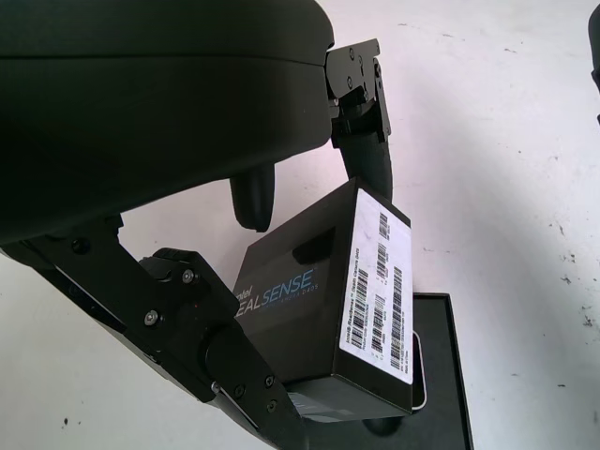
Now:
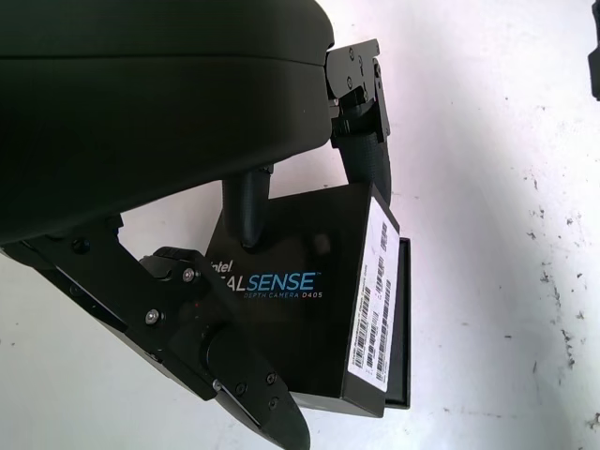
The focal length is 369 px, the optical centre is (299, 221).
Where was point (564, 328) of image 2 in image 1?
out of view
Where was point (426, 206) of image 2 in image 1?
[458, 260]
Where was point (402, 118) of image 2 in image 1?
[424, 178]
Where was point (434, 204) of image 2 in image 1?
[466, 257]
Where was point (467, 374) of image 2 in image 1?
[526, 428]
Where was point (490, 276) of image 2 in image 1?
[532, 323]
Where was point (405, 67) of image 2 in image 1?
[420, 131]
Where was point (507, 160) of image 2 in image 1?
[530, 209]
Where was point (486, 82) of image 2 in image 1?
[497, 139]
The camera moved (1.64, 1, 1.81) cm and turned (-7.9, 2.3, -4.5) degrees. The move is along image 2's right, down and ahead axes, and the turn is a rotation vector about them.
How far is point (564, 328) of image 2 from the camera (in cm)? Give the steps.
Same point in image 1: out of view, so can't triangulate
Estimated depth ≈ 23.0 cm
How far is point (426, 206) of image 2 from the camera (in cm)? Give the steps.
Same point in image 1: (458, 260)
Lens distortion: small
Without the rotation = (458, 260) rotated by (7.9, -2.3, 4.5) degrees = (438, 220)
Parallax in y = 220 - 206 = 14 px
Pixels from centre = 220 - 221 = -1 px
Depth = (focal length * move down - pixels from centre * move ahead) / parallax = (369 * 1 - (-1) * 1.81) / 14 = (369 - (-1.81)) / 14 = 370.81 / 14 = 26.5 cm
